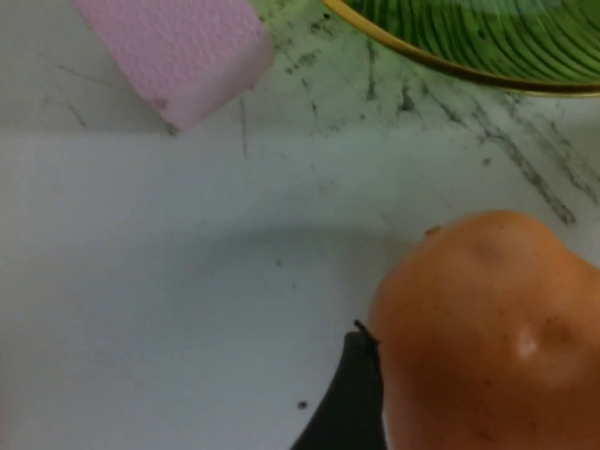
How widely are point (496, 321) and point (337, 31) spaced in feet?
0.309

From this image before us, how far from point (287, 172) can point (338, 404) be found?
0.089 m

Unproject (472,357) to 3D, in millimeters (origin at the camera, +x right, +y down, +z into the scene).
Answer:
(35, 27, 113)

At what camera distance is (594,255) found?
0.515 feet

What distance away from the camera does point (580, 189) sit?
0.158 metres

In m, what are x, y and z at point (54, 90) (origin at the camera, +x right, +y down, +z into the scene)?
(-0.072, -0.040, 0.172)

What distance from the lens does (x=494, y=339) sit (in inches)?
4.45

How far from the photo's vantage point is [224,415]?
16.5 cm

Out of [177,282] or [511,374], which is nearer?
[511,374]

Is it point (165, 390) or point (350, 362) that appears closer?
point (350, 362)

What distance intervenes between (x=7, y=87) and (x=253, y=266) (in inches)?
3.58

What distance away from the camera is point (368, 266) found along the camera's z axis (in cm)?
16.1

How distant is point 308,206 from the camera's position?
0.538 ft

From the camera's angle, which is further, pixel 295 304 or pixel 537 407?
pixel 295 304

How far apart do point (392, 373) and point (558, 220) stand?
73mm

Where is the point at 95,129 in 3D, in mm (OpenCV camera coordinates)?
(-60, -29, 172)

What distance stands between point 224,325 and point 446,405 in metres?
0.075

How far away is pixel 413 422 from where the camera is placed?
11.9cm

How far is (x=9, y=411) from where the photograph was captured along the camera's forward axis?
16.7 cm

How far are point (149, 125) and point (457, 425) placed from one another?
11.8cm

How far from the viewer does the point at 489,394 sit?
0.112 m
